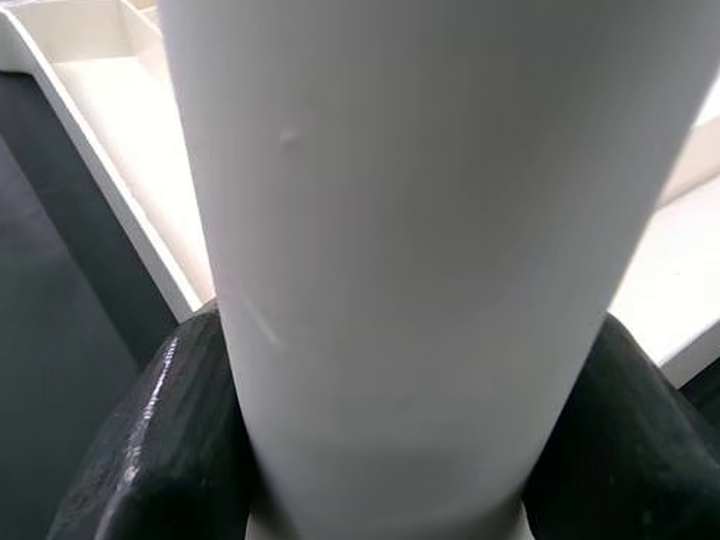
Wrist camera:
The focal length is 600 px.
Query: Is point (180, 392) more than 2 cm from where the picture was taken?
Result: Yes
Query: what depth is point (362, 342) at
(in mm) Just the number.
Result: 52
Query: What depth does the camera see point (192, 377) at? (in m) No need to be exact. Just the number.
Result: 0.06
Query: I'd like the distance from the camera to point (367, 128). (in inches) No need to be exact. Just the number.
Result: 2
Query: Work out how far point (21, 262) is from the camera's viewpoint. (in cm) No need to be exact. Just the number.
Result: 22
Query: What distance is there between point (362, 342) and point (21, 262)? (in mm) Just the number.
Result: 213
